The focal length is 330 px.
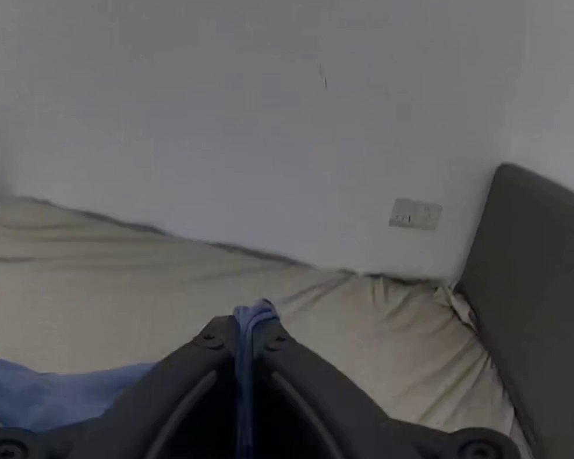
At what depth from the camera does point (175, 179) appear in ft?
3.703

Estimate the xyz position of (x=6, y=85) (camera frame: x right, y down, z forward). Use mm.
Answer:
(-1249, -616, 1017)

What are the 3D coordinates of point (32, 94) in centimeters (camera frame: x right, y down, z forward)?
(-106.9, -54.7, 103.1)

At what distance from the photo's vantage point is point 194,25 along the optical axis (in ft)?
2.975

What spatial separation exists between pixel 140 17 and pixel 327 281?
1123 millimetres

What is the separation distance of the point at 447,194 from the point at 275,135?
62.9 centimetres

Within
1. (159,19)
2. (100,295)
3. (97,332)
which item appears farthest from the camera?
(159,19)

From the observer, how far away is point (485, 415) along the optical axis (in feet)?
2.086

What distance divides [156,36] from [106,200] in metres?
0.673

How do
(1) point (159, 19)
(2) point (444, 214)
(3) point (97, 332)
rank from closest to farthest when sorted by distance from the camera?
(3) point (97, 332), (1) point (159, 19), (2) point (444, 214)

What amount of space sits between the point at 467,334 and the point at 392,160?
610 millimetres

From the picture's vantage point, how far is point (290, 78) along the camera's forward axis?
0.964m

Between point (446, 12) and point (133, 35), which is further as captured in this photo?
point (133, 35)

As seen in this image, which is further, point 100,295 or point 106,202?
point 106,202

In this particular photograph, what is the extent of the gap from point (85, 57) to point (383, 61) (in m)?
1.072

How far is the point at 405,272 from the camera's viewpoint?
47.24 inches

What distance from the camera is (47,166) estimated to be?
1.157m

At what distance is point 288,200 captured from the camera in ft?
3.701

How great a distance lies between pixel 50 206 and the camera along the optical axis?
1.195 m

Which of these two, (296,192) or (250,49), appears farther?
(296,192)

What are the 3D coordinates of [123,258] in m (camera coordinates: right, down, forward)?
(-0.537, 0.106, 1.007)

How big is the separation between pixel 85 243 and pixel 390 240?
3.551 ft

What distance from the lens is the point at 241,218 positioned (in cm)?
116.8
